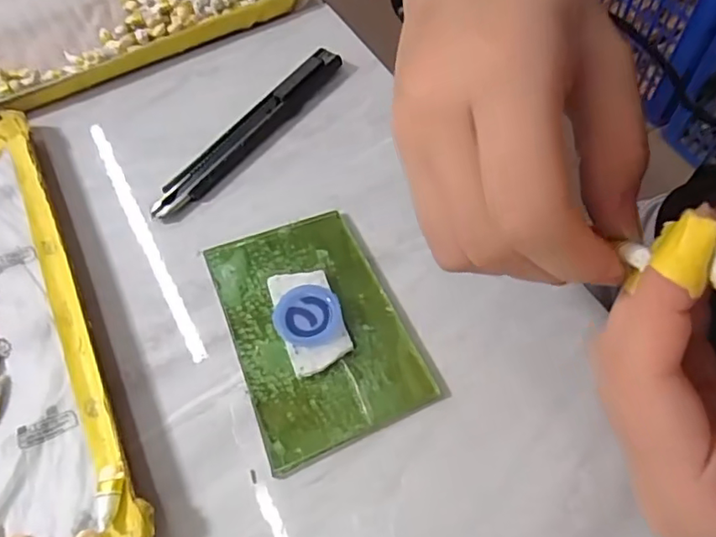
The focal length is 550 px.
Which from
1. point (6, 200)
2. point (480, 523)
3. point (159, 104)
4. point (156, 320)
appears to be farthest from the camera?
point (159, 104)

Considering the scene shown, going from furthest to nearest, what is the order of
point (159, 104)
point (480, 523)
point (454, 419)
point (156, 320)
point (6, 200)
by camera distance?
point (159, 104) > point (6, 200) > point (156, 320) > point (454, 419) > point (480, 523)

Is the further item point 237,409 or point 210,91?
point 210,91

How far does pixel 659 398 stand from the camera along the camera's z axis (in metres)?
0.124

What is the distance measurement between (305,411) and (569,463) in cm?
10.2

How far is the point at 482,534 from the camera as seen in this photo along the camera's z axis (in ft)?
0.620

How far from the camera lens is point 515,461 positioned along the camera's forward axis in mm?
201

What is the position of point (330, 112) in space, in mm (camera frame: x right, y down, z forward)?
(-14, -85, 301)

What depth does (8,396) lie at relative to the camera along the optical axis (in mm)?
226

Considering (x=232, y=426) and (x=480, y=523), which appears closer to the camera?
(x=480, y=523)

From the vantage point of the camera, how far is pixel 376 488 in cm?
20.0

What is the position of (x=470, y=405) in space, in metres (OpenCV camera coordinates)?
(0.045, 0.054, 0.213)

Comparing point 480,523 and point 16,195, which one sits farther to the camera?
point 16,195

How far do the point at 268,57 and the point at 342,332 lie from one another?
18.7 centimetres

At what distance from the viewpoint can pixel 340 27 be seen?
1.124ft

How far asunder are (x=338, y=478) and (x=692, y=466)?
0.122 metres

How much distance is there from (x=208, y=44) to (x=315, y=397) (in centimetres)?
22.9

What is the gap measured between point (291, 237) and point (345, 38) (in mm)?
151

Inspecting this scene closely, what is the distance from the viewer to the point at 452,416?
8.35 inches

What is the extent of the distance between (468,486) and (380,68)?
0.232m

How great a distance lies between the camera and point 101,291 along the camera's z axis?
0.251 m

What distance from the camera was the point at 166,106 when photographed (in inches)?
12.26

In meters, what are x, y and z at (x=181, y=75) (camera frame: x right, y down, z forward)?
(-0.098, -0.110, 0.324)
